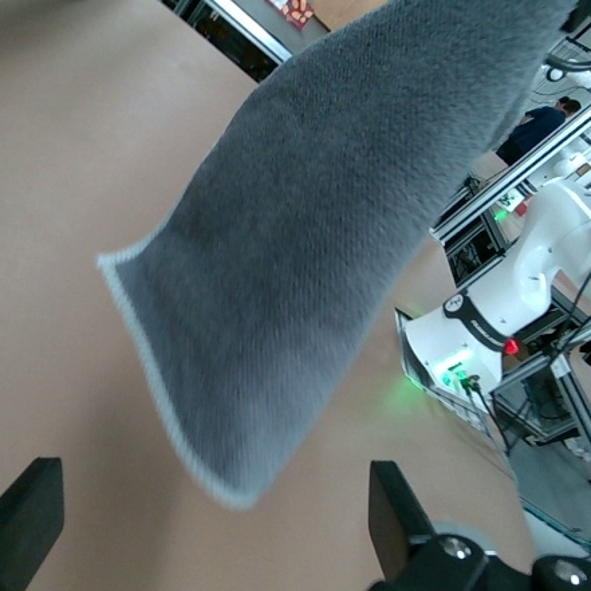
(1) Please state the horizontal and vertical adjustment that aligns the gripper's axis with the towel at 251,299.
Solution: Right 10 millimeters, then up 45 millimeters
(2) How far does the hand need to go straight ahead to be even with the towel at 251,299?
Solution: ~77 millimeters
